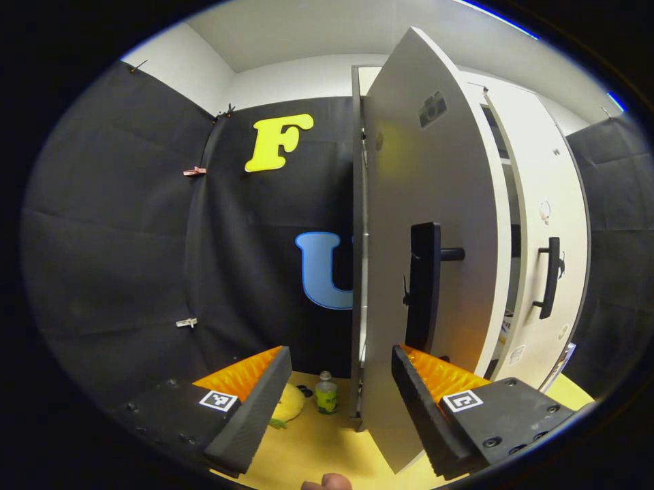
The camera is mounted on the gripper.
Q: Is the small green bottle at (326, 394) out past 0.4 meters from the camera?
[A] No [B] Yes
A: B
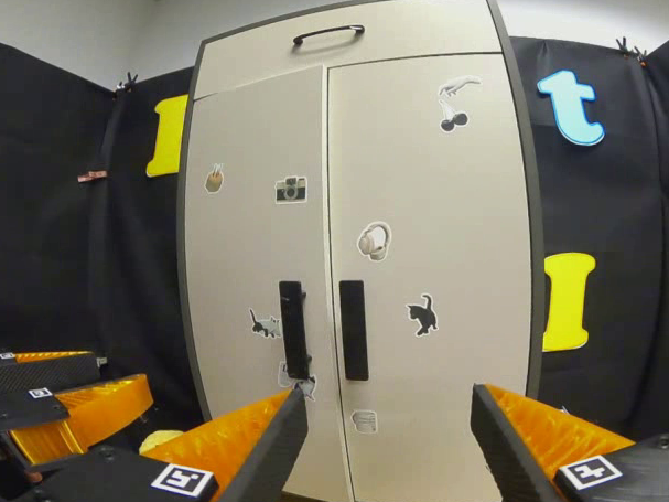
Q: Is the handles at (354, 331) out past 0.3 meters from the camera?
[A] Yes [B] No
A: A
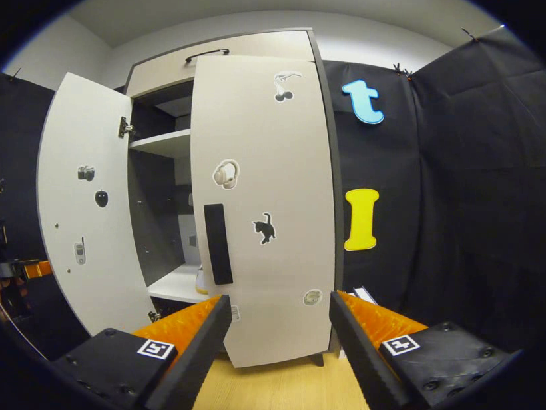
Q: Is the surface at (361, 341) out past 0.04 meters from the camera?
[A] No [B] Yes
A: B
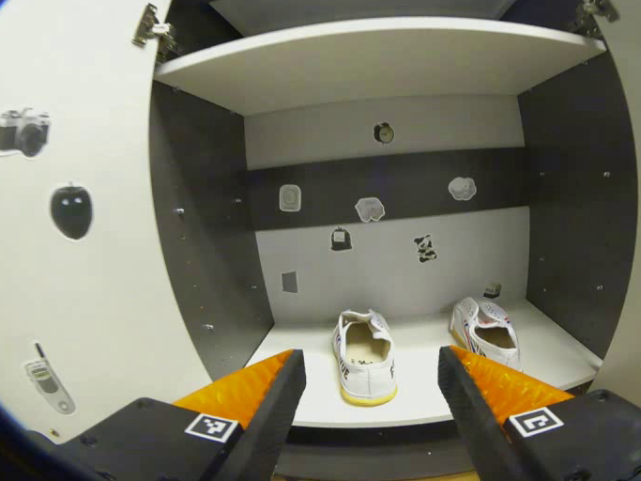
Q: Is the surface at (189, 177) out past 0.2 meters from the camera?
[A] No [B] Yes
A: B
